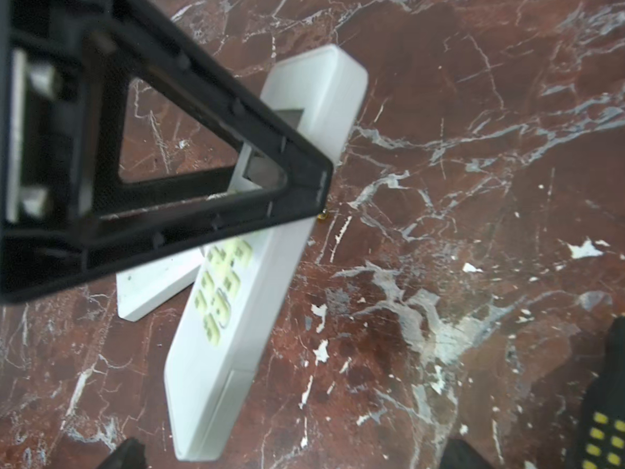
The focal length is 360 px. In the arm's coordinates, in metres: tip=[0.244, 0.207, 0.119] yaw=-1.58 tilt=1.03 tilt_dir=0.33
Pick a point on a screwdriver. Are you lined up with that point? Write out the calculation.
Screwdriver: at (617, 454)
Spot straight below the gripper: (391, 451)
Error right in the image ≈ 0.085 m
Error up in the image ≈ -0.001 m
Image right, in the arm's axes = (cos(yaw), sin(yaw)) = (cos(-1.58), sin(-1.58)) = (-0.009, -1.000)
Image up, in the arm's axes = (-sin(yaw), cos(yaw)) = (1.000, -0.009)
Move = error right × image right + error up × image up = 0.085 × (-0.009, -1.000) + (-0.001) × (1.000, -0.009) = (-0.002, -0.085) m
New position = tip + move = (0.244, 0.207) + (-0.002, -0.085) = (0.242, 0.122) m
Distance to move = √((-0.002)² + (-0.085)²) = 0.085 m
Lined up (within 0.02 m)? 0.085 ≥ 0.02, so no
